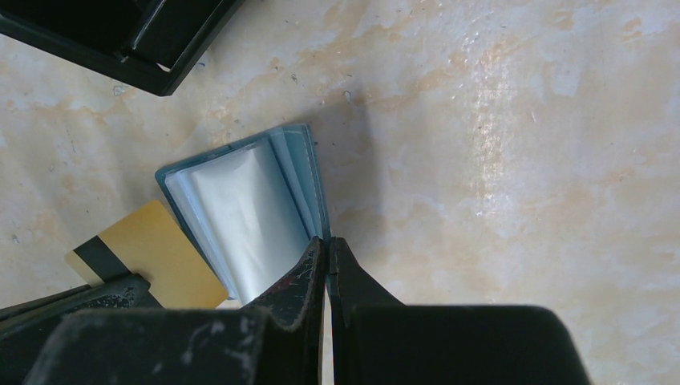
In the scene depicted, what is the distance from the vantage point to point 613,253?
0.191m

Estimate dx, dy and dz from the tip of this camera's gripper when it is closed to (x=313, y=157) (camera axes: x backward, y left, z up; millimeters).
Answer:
(-47, 11, 41)

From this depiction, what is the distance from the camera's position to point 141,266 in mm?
200

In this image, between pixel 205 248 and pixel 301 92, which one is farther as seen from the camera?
pixel 205 248

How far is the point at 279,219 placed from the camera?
19.9cm

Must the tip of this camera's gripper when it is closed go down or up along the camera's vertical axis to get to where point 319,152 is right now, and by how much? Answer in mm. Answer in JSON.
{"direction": "up", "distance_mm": 44}

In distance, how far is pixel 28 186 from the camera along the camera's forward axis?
9.77 inches

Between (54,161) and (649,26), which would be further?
(54,161)

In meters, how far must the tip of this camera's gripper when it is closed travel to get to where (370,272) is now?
0.084

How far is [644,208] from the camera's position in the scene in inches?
7.02

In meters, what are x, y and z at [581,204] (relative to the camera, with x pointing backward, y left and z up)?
(-0.183, -0.129, -0.005)

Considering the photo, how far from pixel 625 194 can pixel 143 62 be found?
0.243 metres

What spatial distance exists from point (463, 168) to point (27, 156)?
288 millimetres

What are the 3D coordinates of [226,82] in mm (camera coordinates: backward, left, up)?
(-192, 63, 63)

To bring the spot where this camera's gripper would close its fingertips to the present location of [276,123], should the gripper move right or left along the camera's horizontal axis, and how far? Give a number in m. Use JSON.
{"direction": "left", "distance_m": 0.032}

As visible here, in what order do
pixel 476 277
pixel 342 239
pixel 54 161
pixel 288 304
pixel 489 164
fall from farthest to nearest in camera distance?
pixel 54 161 → pixel 476 277 → pixel 489 164 → pixel 342 239 → pixel 288 304

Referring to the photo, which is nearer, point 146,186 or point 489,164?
point 489,164

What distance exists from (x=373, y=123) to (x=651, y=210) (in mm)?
152

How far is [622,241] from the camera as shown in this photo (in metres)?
0.187

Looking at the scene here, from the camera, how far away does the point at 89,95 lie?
21.0 cm

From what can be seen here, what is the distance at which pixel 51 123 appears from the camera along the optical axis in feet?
0.732

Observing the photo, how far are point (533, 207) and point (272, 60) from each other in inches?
6.38

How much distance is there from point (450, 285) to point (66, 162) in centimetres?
26.8

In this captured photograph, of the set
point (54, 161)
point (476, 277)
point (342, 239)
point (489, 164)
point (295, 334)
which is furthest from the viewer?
point (54, 161)

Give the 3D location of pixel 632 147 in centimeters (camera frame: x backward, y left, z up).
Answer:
(-16.8, -14.3, 2.3)

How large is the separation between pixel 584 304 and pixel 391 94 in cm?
17.0

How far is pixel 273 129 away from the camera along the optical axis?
0.197 m
